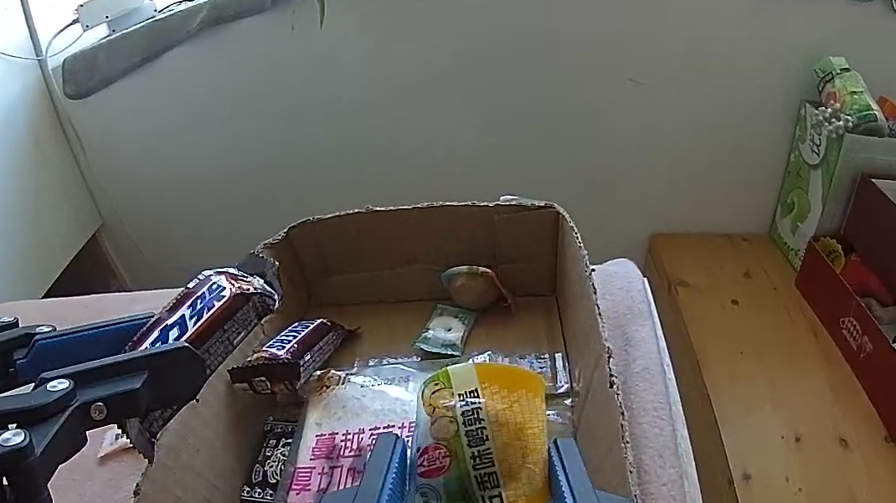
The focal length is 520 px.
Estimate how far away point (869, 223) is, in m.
0.527
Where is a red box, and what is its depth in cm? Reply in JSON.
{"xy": [877, 213], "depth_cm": 50.6}
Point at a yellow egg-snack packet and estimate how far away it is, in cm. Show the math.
Location: (482, 473)
Edges: (415, 444), (547, 458)
Size in the image = √((547 - 415)² + (458 - 444)²) = 133 px
Real size ≈ 3.0 cm
Depth = focal length · real size / size in the image = 520 · 3.0 / 133 = 11.7 cm
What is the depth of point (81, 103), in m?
0.614
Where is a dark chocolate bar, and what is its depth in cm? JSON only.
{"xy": [282, 363], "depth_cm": 22.4}
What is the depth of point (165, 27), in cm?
55.1
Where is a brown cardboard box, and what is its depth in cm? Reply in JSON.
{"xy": [362, 269], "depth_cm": 30.4}
